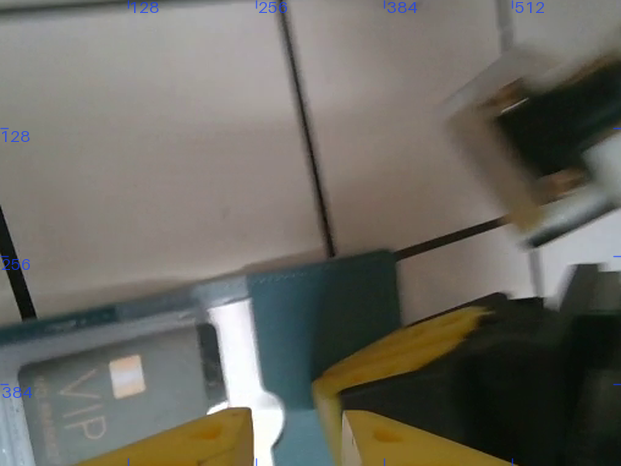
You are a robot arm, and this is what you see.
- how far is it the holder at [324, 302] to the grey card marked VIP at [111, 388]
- Estimated: 7.7 centimeters.
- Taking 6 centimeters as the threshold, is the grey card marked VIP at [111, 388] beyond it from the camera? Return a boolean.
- True
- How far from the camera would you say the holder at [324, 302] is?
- Depth: 17.5 centimeters.
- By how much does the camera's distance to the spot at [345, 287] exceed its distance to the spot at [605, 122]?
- The spot at [345, 287] is farther by 8.8 centimeters.
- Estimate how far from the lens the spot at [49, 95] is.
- 13.6 centimeters from the camera.
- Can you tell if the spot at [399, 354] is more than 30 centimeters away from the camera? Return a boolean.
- False
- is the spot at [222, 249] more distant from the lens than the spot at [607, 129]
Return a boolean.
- True
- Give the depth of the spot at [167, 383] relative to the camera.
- Its depth is about 14.1 centimeters.
